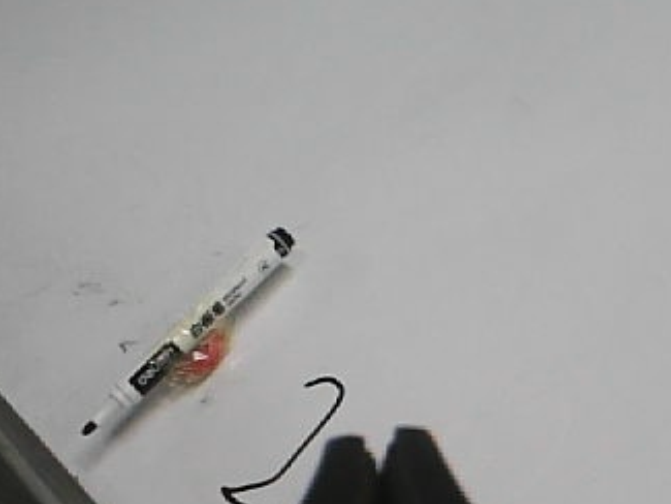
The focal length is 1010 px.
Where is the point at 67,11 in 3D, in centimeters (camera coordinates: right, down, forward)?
(-20.8, -18.7, 79.9)

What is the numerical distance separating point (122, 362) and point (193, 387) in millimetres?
52

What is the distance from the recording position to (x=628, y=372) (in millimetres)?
413

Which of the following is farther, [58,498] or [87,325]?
[87,325]

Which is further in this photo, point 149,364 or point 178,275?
point 178,275

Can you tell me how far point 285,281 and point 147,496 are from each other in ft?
0.410

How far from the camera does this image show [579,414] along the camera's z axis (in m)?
0.411

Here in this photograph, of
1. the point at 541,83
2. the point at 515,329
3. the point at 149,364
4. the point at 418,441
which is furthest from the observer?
the point at 541,83

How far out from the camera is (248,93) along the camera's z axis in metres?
0.636

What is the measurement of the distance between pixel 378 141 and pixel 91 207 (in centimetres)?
18.9

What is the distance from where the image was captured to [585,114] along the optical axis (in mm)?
510

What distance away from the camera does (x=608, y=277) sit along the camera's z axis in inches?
17.51

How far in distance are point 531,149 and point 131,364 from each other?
0.235 meters

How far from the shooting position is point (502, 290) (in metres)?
0.465

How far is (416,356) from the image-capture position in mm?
462

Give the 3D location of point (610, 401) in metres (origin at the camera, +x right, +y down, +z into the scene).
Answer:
(0.112, 0.061, 0.409)

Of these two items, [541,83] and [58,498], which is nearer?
[58,498]

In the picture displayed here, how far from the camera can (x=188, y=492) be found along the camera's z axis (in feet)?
1.532

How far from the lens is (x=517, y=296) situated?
45.9 centimetres

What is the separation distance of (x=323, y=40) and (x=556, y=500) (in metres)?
0.352

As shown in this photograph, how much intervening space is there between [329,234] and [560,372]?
0.158 m

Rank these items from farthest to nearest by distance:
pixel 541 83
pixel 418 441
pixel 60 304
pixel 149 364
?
pixel 60 304
pixel 541 83
pixel 149 364
pixel 418 441

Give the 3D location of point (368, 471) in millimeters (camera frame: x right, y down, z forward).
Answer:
(3, 22, 102)
